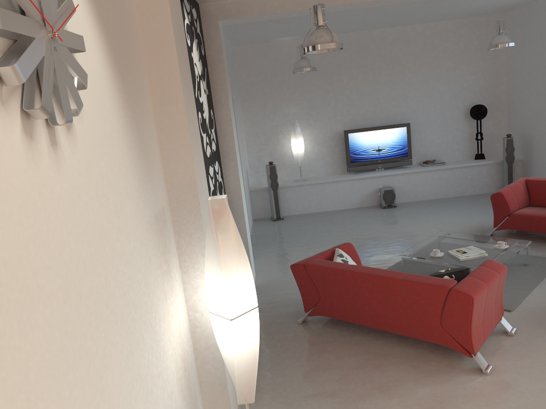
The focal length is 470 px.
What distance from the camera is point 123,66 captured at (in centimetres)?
247

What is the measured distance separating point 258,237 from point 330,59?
13.3 feet

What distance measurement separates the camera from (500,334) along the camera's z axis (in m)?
4.31

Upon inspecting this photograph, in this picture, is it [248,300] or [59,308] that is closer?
[59,308]

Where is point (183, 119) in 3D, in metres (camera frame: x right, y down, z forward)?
(-0.56, -0.54, 2.97)

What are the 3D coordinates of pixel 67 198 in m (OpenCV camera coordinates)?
(-0.73, -0.02, 1.68)

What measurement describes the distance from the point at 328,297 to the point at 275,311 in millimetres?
976

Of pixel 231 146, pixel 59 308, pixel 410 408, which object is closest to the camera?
pixel 59 308

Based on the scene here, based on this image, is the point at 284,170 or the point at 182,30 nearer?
the point at 182,30

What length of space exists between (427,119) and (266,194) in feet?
12.3

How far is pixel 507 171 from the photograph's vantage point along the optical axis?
921cm

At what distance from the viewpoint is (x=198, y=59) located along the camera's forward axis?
4.94 m

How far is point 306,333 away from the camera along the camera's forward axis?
4748 mm

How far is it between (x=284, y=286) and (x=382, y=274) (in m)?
2.14

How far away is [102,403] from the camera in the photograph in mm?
1771

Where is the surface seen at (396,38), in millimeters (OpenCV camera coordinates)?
(2513, -3378, 9585)

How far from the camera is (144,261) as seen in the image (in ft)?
8.03

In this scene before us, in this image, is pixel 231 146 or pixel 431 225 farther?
pixel 431 225

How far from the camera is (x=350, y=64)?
9703 millimetres

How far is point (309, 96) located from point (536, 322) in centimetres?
660

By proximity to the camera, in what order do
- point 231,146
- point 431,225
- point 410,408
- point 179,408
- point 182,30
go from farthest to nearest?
point 431,225 → point 231,146 → point 410,408 → point 182,30 → point 179,408

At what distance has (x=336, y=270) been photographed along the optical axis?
4356 mm

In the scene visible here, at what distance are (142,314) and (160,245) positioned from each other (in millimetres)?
547
